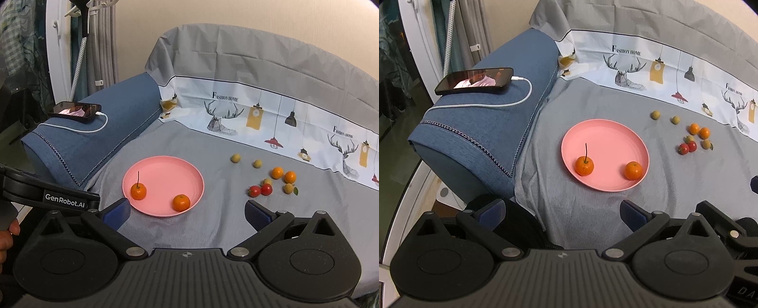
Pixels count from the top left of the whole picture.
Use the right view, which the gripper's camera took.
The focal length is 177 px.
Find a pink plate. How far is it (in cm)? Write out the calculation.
Location: (606, 132)
Opposite edges: (560, 145), (649, 165)
Span in the image = sqrt((649 - 560)^2 + (165 - 145)^2) = 91 px
Physical span ≈ 20.1 cm
Distance = focal length * physical span / span in the image = 177 * 20.1 / 91 = 39.1 cm
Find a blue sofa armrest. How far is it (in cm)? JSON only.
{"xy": [492, 132], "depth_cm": 26.8}
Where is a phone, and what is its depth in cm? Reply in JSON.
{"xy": [473, 80], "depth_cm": 28.9}
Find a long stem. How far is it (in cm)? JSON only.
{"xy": [586, 152], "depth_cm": 39.3}
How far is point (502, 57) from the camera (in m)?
0.39
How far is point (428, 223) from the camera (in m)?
0.07
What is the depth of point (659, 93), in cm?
57.3
